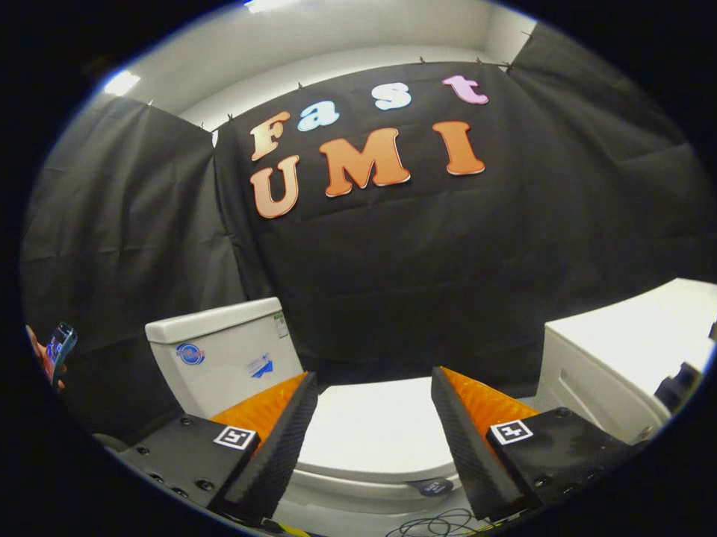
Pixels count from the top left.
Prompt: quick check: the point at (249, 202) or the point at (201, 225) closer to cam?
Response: Pretty sure it's the point at (201, 225).

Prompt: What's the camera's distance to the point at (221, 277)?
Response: Around 119 centimetres.

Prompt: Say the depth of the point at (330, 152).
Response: 113 centimetres.

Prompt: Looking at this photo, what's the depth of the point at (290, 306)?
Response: It's about 132 centimetres away.

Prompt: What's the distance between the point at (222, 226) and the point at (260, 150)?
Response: The distance is about 61 centimetres.

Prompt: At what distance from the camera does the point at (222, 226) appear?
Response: It's about 127 centimetres away.

